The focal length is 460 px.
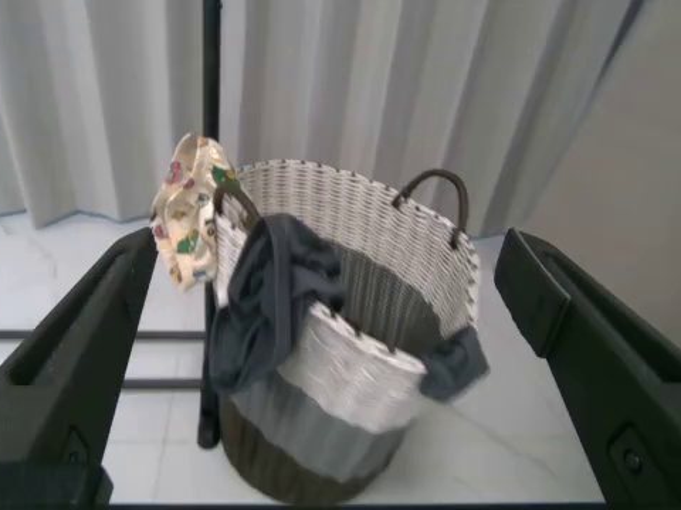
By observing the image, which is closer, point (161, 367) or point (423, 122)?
point (161, 367)

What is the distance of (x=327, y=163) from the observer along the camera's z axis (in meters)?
1.39

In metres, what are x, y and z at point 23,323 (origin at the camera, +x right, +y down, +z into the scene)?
(-0.717, 0.156, 0.964)

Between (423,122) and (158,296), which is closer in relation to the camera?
(158,296)

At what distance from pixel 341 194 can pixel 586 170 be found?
0.75 meters

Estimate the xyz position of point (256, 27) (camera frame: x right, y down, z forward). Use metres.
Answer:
(-0.213, -0.573, 1.131)

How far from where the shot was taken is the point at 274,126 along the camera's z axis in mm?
1309

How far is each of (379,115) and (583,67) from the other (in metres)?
0.62

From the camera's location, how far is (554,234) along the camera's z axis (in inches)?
51.49

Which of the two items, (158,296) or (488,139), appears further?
(488,139)

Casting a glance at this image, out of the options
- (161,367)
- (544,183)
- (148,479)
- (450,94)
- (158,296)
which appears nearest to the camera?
(148,479)

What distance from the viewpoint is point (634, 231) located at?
1076 millimetres

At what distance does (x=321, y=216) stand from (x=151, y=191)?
2.440 feet

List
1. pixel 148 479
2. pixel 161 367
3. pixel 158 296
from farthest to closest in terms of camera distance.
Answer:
pixel 158 296 > pixel 161 367 > pixel 148 479

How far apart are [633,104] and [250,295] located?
1.08 meters

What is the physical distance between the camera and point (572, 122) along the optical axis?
1.47 m

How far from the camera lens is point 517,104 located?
4.591 ft

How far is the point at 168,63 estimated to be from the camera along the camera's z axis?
1.13 meters

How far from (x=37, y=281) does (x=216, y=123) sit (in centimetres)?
75.9

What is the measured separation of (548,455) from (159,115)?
1.22 metres

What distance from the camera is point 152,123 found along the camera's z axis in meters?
1.24

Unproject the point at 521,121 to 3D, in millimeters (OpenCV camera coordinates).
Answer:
(544, -408, 1448)

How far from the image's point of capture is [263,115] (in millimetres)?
1275
